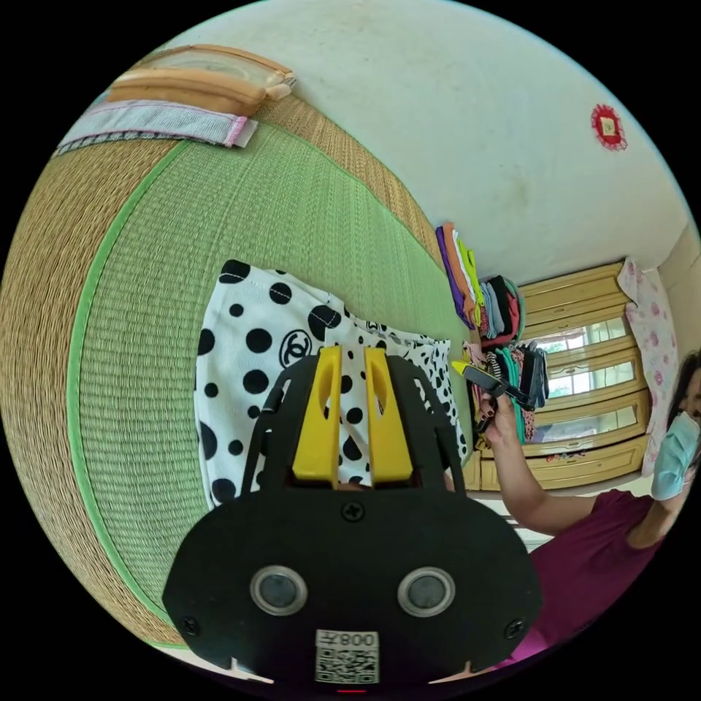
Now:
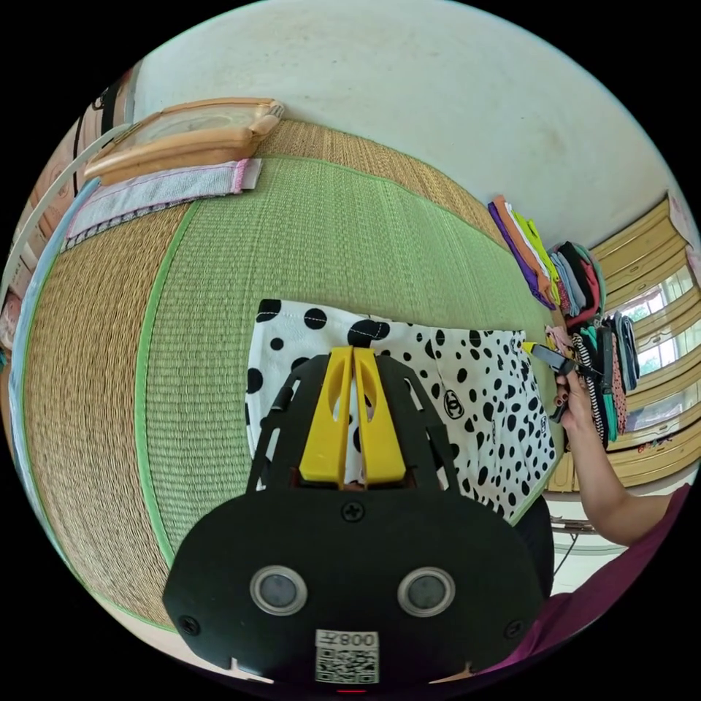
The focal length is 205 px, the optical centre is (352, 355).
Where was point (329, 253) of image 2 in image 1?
[297, 230]
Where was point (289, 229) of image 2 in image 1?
[266, 197]
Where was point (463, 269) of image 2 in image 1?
[404, 277]
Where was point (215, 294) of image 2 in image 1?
[181, 239]
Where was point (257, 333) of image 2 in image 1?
[218, 293]
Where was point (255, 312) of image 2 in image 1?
[219, 269]
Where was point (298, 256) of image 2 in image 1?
[269, 225]
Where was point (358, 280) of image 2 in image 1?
[317, 263]
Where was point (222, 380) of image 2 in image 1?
[173, 332]
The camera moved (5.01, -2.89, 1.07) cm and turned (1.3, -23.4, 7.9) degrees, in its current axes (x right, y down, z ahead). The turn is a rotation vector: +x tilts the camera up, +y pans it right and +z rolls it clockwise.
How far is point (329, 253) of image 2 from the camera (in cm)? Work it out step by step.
In image 1: (297, 230)
Lens distortion: too large to triangulate
Depth by eye ≈ 33.8 cm
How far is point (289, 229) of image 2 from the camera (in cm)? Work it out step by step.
In image 1: (266, 197)
Lens distortion: too large to triangulate
Depth by eye ≈ 32.0 cm
